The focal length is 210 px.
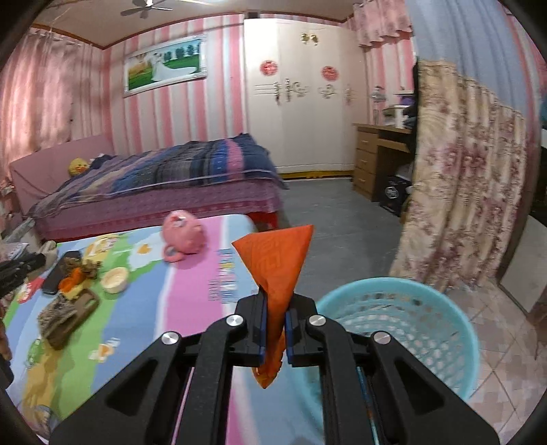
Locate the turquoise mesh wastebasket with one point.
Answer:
[410, 328]

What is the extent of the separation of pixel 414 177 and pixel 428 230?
179 millimetres

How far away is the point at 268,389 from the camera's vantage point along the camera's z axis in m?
0.170

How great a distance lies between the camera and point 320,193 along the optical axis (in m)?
2.108

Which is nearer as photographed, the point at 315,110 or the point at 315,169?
the point at 315,110

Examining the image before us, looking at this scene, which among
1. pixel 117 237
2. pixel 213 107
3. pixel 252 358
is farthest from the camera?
pixel 213 107

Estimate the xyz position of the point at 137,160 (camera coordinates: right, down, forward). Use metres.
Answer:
(-1.345, -0.634, 1.696)

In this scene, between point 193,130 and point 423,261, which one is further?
point 193,130

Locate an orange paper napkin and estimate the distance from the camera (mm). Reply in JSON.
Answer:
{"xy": [276, 264], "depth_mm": 101}

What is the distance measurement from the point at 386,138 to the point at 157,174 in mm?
1778

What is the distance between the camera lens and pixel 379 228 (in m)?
1.433

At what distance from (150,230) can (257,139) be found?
2.088 meters

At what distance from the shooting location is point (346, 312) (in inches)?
11.29

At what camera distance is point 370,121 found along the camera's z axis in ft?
7.820

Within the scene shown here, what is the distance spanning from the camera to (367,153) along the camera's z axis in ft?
5.980

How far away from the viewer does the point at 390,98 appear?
1.827m

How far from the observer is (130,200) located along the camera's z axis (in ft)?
3.338

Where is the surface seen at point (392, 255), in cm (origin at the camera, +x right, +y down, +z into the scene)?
(72.3, 18.6, 113.8)

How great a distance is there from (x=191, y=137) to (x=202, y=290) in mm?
2930
